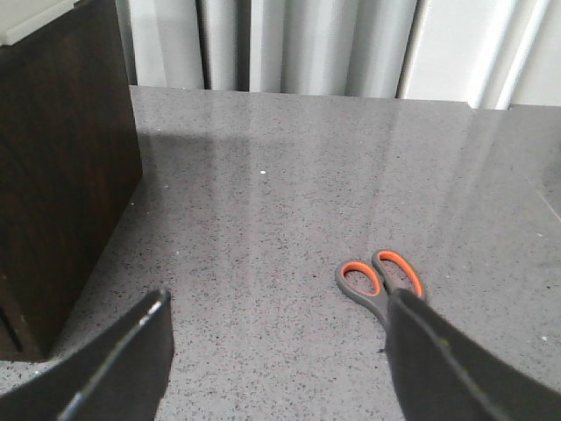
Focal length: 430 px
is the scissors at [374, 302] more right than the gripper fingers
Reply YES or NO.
YES
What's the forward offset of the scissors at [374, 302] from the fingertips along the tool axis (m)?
0.219 meters
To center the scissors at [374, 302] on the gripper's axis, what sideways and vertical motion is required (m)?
right 0.081 meters and down 0.142 meters
